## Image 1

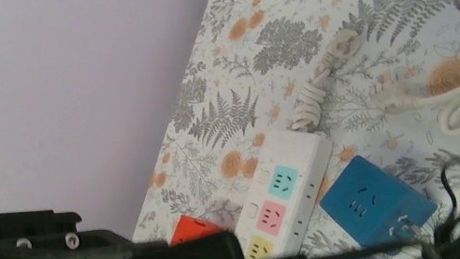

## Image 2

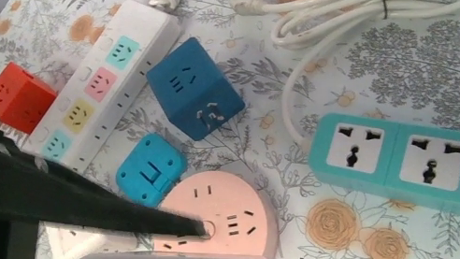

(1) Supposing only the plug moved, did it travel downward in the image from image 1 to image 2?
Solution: no
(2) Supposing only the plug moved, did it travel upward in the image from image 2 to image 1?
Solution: no
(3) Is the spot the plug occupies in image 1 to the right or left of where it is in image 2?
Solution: right
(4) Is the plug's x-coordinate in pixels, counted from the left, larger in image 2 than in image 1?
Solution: no
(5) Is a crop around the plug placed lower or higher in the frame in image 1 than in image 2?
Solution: lower
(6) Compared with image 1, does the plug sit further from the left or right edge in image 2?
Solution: right
